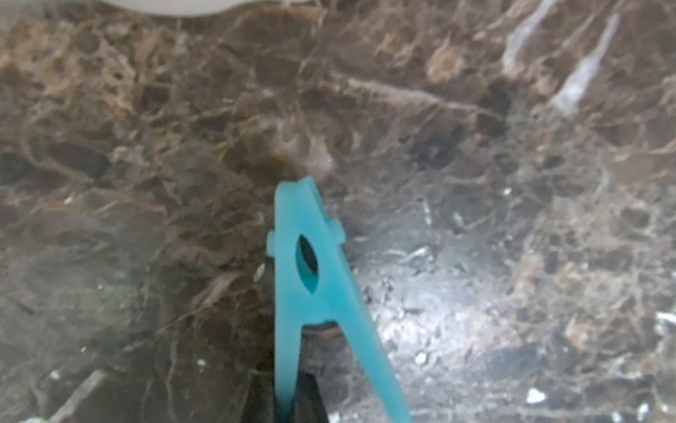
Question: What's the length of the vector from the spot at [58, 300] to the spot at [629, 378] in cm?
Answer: 14.7 centimeters.

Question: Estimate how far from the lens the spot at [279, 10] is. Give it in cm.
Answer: 8.2 centimeters.

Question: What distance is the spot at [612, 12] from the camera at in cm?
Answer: 9.6 centimeters.

